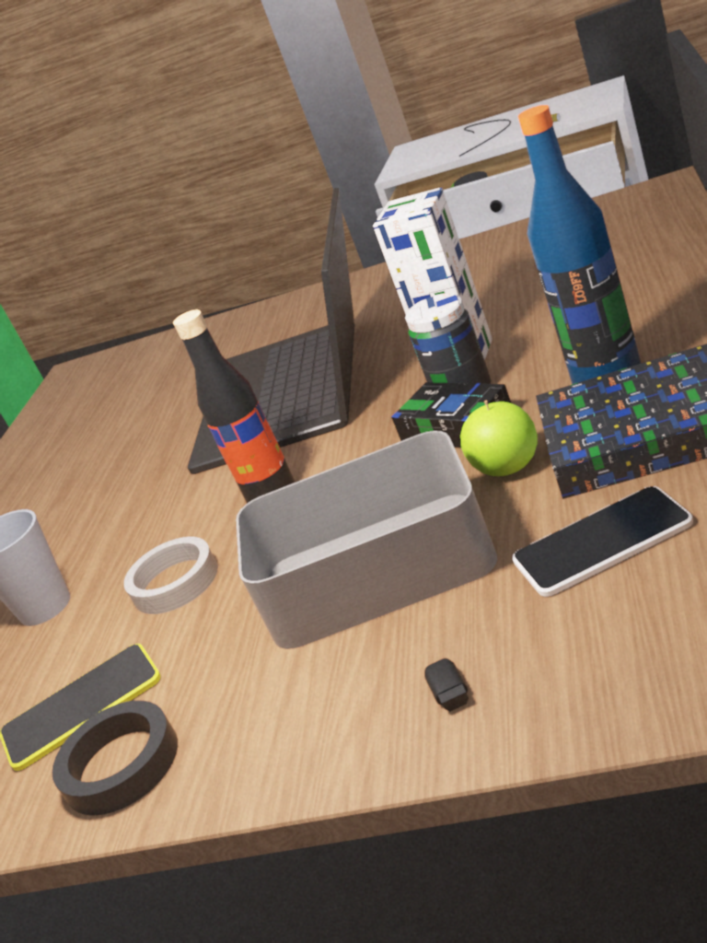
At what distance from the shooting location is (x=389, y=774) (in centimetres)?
81.0

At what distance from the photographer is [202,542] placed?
114.8cm

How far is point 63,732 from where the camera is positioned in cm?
98.5

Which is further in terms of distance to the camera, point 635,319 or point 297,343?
point 297,343

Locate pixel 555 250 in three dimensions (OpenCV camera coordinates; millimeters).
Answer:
(198, -217, 1067)

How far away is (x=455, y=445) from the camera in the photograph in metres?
1.170

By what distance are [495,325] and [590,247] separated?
0.334 m

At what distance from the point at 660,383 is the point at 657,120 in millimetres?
1900

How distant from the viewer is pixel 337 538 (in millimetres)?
1101

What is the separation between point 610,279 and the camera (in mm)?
1090

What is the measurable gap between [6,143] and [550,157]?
3.591 meters

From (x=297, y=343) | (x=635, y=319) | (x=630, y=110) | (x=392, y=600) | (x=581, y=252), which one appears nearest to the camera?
(x=392, y=600)

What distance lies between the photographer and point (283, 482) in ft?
3.930

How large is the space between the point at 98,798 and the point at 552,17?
10.688ft

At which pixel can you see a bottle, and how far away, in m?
[233,413], 1.143 m

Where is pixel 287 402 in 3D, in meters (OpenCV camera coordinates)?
(-0.084, -0.088, 1.393)

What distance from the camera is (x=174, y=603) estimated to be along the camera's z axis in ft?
3.614

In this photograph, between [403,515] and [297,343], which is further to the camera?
[297,343]
